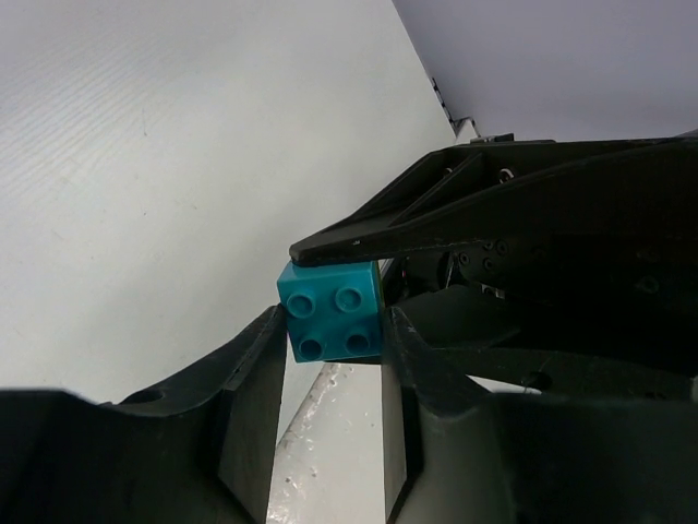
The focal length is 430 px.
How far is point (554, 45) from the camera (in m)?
0.55
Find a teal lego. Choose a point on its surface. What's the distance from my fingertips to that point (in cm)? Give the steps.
Where the fingertips would meet: pixel (328, 317), depth ~ 14.9 cm
Teal lego: pixel (331, 302), depth ~ 14.1 cm
Forward = object depth - fingertip depth = 14.1 - 14.9 = -0.8 cm
Right of the fingertips ~ 0.1 cm
Down from the fingertips ~ -0.6 cm
Total distance = sqrt(forward**2 + right**2 + down**2) = sqrt((-0.8)**2 + 0.1**2 + (-0.6)**2) = 1.0 cm
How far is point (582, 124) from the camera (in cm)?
61.6
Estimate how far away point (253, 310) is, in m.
0.41
